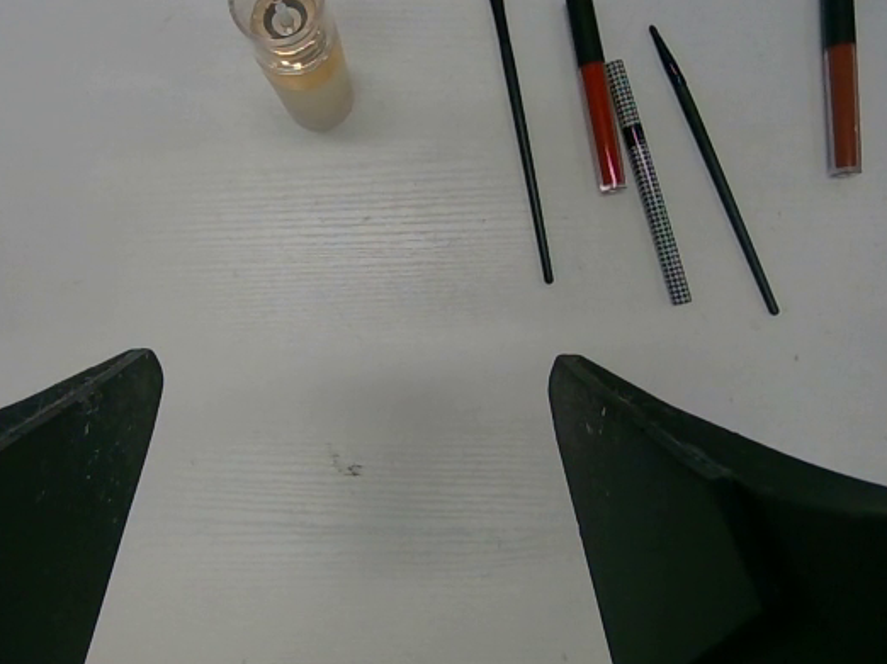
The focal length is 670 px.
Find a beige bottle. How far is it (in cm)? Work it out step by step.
Location: (293, 41)
Edges: (258, 62), (331, 21)
Apparent span = sqrt((331 - 258)**2 + (62 - 21)**2) = 84 px
True span ~ 3.2 cm
Distance = focal length * true span / apparent span = 670 * 3.2 / 84 = 25.5 cm
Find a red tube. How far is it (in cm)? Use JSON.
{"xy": [597, 92], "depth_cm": 33.3}
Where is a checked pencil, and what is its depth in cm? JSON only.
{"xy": [648, 177], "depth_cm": 33.6}
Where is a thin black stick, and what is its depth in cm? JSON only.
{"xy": [519, 126], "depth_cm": 34.2}
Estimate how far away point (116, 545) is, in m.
0.129
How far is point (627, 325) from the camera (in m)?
0.338
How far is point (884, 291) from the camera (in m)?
0.333
